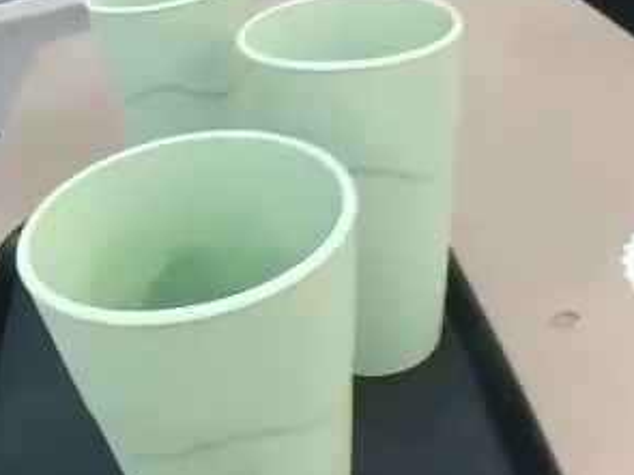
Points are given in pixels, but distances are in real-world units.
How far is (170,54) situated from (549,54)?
0.411 m

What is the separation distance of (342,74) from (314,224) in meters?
0.066

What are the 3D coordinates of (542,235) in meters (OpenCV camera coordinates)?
(0.132, -0.003, 0.443)

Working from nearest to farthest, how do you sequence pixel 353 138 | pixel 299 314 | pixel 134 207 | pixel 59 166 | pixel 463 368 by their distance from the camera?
pixel 299 314, pixel 134 207, pixel 353 138, pixel 463 368, pixel 59 166

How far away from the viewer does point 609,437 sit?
31.9 cm

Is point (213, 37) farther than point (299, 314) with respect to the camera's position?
Yes

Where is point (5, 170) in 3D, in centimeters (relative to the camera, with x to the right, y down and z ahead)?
(-23.9, -5.5, 57.0)

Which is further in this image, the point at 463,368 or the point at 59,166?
the point at 59,166

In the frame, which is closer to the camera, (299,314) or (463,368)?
(299,314)

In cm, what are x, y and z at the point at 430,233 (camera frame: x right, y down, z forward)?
(4.7, -0.2, 31.8)

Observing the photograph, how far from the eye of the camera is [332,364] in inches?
7.57

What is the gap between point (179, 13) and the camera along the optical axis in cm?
35.1

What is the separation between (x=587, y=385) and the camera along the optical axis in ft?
1.135

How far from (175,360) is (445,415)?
19.5 centimetres

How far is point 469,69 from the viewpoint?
64.4 centimetres

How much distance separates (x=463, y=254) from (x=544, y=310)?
6.2 cm

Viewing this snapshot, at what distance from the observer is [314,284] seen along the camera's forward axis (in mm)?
172

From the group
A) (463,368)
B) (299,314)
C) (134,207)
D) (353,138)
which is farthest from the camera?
(463,368)

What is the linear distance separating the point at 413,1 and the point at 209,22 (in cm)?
9.9

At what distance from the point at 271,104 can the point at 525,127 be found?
31.6 cm

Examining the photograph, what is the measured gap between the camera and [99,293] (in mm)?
226

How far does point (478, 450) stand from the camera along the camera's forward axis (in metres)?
0.315

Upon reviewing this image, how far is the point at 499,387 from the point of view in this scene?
33.5cm
